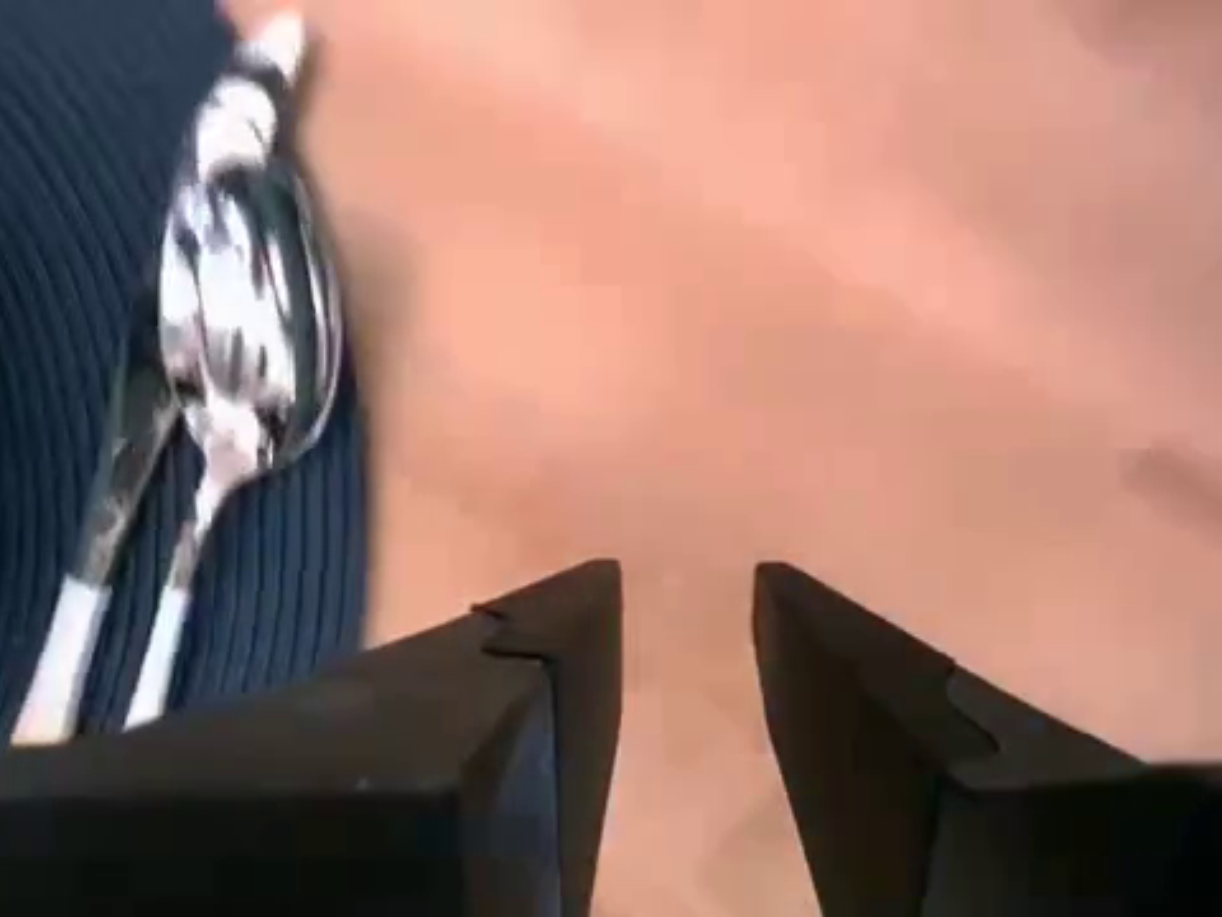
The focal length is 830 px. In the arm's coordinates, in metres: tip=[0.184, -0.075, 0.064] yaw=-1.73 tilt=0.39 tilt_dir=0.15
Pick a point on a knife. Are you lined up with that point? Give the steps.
Knife: at (108, 497)
Where the gripper would land: (707, 548)
Offset right in the picture ≈ -0.136 m
Offset up in the picture ≈ 0.011 m
Picture right, in the arm's axes = (cos(yaw), sin(yaw)) = (cos(-1.73), sin(-1.73)) = (-0.159, -0.987)
Picture up, in the arm's axes = (-sin(yaw), cos(yaw)) = (0.987, -0.159)
Move = offset right · picture right + offset up · picture up = -0.136 · (-0.159, -0.987) + 0.011 · (0.987, -0.159) = (0.032, 0.132) m
Goal = tip + move = (0.184, -0.075) + (0.032, 0.132) = (0.216, 0.057) m
Distance to move = √(0.032² + 0.132²) = 0.136 m
Lined up (within 0.02 m)? 0.136 ≥ 0.02, so no
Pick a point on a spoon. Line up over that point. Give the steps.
Spoon: at (245, 243)
Where the gripper would land: (707, 548)
Offset right in the picture ≈ -0.097 m
Offset up in the picture ≈ 0.064 m
Picture right, in the arm's axes = (cos(yaw), sin(yaw)) = (cos(-1.73), sin(-1.73)) = (-0.159, -0.987)
Picture up, in the arm's axes = (-sin(yaw), cos(yaw)) = (0.987, -0.159)
Move = offset right · picture right + offset up · picture up = -0.097 · (-0.159, -0.987) + 0.064 · (0.987, -0.159) = (0.079, 0.086) m
Goal = tip + move = (0.184, -0.075) + (0.079, 0.086) = (0.263, 0.011) m
Distance to move = √(0.079² + 0.086²) = 0.117 m
Lined up before moving (within 0.02 m)? 0.117 ≥ 0.02, so no
